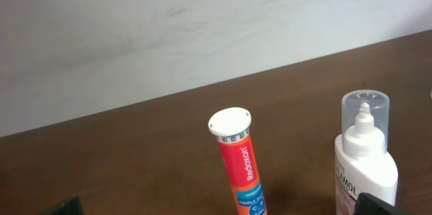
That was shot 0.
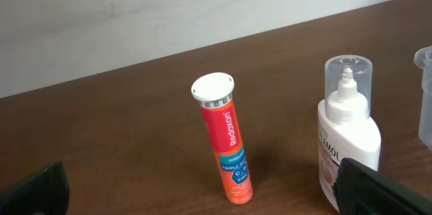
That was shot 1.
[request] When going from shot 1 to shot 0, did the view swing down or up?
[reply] up
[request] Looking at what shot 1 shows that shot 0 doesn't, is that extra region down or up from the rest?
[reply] down
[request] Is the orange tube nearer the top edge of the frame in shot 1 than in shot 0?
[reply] yes
